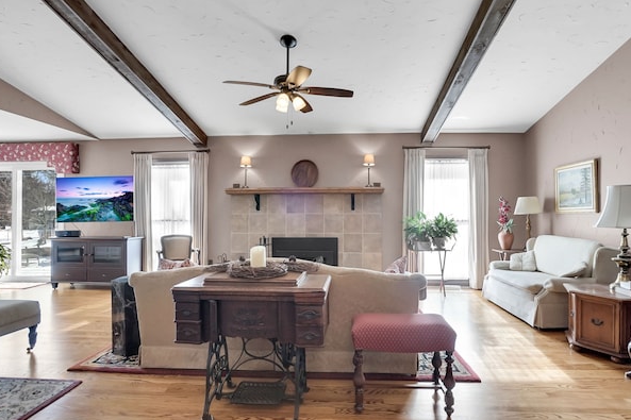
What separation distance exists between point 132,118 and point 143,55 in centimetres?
172

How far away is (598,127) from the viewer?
3833 millimetres

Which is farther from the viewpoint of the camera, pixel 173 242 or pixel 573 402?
pixel 173 242

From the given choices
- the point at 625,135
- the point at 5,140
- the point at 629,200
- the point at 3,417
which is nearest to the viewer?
the point at 3,417

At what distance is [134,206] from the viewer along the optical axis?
19.5 ft

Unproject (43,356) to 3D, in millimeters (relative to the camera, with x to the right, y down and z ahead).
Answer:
(-2229, 1204, 2954)

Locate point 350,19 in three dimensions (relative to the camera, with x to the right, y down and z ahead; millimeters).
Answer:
(326, -1751, 3214)

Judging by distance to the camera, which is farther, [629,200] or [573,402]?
[629,200]

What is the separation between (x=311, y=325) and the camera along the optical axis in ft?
5.95

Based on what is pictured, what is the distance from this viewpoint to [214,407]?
2.15 metres

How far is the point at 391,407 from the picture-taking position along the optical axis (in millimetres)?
2110

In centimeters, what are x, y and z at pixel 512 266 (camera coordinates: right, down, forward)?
(260, 74, 456)

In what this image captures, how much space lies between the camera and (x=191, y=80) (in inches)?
171

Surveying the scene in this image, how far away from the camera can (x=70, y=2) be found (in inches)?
119

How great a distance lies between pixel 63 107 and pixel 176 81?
6.56 ft

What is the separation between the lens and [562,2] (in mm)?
2896

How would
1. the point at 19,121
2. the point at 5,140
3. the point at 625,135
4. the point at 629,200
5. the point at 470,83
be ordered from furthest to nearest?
the point at 5,140
the point at 19,121
the point at 470,83
the point at 625,135
the point at 629,200

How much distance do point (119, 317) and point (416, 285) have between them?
7.62 ft

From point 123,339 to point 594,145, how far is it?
5.16 metres

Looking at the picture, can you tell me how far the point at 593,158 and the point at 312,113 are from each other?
3524mm

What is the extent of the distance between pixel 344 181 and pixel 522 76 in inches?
111

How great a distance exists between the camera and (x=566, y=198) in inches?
175

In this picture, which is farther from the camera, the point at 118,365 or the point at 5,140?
the point at 5,140
